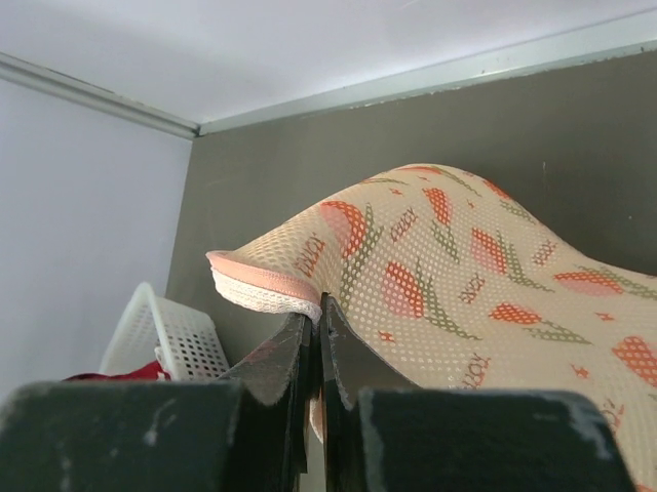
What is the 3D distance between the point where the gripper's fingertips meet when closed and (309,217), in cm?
4.2

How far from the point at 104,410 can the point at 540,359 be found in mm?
182

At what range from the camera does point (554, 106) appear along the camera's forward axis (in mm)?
293

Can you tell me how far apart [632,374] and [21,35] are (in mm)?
713

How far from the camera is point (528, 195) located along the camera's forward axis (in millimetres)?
298

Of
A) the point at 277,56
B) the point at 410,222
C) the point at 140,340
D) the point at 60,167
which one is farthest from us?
the point at 60,167

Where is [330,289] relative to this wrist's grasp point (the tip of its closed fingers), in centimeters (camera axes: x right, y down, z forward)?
(0.4, -0.5, 0.6)

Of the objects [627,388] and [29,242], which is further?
[29,242]

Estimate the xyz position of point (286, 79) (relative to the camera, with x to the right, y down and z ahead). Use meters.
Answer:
(-0.051, -0.208, 0.491)

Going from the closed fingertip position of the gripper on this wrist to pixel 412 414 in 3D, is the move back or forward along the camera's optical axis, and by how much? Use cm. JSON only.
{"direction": "back", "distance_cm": 11.7}

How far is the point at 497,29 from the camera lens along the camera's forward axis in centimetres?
31.9

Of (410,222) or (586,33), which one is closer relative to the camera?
(410,222)

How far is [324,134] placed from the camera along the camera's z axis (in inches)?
18.80

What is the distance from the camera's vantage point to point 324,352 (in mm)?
94

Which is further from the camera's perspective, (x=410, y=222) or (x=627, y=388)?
(x=410, y=222)

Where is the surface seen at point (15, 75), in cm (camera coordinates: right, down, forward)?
(-46.4, -25.9, 59.1)

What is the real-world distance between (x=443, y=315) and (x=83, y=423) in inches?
6.78

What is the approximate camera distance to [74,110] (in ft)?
2.154

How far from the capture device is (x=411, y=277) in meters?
0.190

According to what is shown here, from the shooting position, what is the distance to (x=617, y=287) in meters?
0.213

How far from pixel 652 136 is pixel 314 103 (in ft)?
1.178

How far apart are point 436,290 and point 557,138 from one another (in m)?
0.178

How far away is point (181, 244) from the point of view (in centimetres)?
72.2

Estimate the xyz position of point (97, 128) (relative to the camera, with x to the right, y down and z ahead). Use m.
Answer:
(-0.396, -0.207, 0.681)

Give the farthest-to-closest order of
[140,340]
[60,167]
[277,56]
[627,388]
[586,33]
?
[60,167]
[140,340]
[277,56]
[586,33]
[627,388]

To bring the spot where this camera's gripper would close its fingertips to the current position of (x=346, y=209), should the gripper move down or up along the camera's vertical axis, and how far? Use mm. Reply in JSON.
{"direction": "up", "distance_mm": 38}

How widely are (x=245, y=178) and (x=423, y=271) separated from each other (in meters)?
0.447
